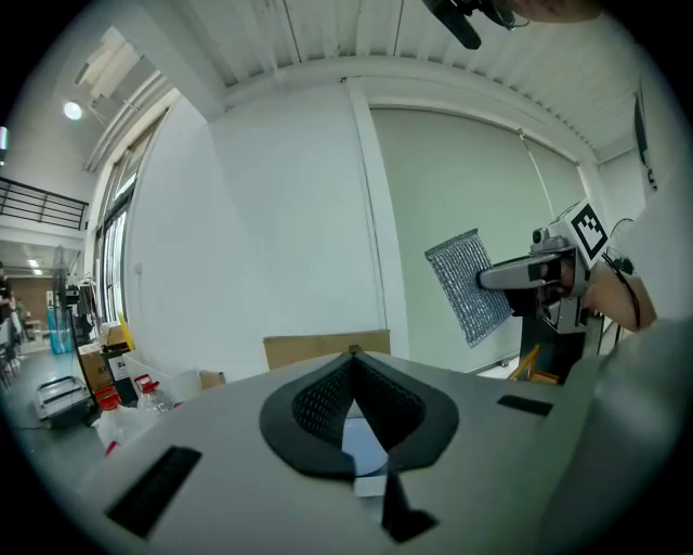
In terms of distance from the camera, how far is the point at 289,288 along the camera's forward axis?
2.462ft

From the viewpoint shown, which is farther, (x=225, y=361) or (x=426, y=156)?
(x=426, y=156)

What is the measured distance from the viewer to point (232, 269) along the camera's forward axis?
0.75m

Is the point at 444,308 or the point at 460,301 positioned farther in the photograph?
the point at 444,308

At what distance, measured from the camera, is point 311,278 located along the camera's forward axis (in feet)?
2.46

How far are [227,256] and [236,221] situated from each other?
192 millimetres

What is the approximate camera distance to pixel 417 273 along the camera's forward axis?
94.1 cm

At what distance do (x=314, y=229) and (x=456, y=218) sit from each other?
0.91 meters

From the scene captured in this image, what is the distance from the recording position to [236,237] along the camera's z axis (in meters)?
0.76

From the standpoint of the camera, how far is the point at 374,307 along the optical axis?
2.455 ft

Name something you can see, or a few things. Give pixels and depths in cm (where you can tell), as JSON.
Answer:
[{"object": "scrubber", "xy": [470, 285], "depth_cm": 16.5}, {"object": "plate", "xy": [363, 447]}]

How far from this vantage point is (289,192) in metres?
0.76

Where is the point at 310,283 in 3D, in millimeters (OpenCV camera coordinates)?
(-181, 43, 751)

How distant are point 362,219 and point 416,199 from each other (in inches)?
18.19

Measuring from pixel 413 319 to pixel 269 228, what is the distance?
0.95 m

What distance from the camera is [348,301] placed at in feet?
2.46

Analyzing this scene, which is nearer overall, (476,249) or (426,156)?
(476,249)

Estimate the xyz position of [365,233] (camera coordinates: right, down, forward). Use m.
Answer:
(0.077, -0.192, 0.754)
